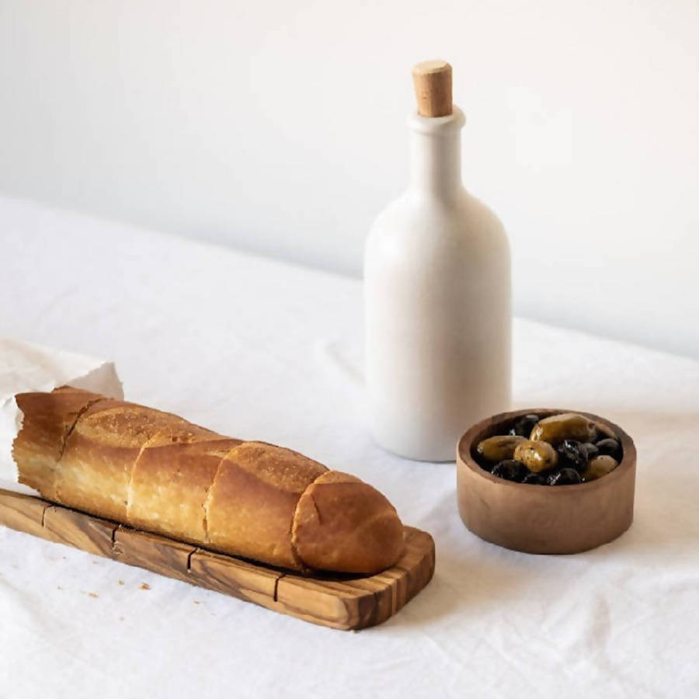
- breadth of the bottle neck @ (436,154) (metres): 0.03
- the white ceramic bottle @ (436,294) width across (metres): 0.08
- the wooden bowl @ (544,502) breadth (metres): 0.09
- length estimate for the olive @ (563,429) (metres): 0.03
- width (the golden bread crust @ (203,484)) (metres): 0.06
- the bottle neck @ (436,154) length (metres): 0.04
- the cork stopper @ (432,88) - width (metres): 0.02
